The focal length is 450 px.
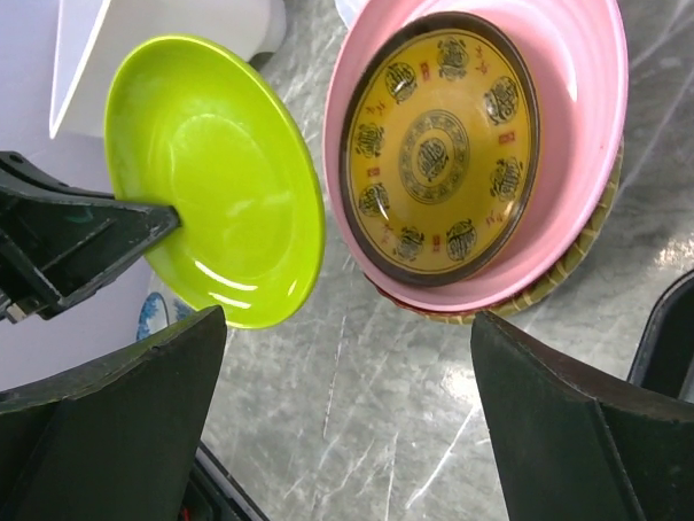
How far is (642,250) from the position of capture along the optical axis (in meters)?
0.210

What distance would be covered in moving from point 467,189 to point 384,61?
0.100 metres

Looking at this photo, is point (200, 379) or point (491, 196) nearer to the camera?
point (200, 379)

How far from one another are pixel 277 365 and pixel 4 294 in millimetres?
239

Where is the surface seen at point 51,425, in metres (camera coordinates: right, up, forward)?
(-0.044, -0.025, 0.068)

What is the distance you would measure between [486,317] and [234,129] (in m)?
0.163

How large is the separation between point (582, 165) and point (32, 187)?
29.3cm

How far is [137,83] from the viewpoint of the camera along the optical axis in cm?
23.1

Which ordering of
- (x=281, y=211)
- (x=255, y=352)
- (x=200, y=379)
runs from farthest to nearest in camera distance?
(x=255, y=352) → (x=281, y=211) → (x=200, y=379)

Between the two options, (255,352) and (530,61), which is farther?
(255,352)

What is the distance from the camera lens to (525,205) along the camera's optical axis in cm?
20.7

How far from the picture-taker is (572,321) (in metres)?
0.231

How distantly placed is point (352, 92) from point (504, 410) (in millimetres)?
247

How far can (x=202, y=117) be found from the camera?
0.782 feet

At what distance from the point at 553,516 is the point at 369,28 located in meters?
0.282

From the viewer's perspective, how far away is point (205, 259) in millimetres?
271

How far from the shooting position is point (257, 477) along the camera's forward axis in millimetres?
448

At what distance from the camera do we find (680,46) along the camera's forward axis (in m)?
0.206

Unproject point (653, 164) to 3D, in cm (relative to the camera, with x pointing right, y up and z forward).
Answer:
(14.7, 4.6, 21.0)

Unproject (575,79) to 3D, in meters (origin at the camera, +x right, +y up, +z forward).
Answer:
(0.100, 0.079, 0.193)

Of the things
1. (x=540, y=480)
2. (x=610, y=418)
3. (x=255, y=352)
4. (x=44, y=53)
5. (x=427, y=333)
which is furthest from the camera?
(x=44, y=53)

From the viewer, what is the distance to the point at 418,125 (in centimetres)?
27.4

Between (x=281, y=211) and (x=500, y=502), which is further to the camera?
(x=500, y=502)
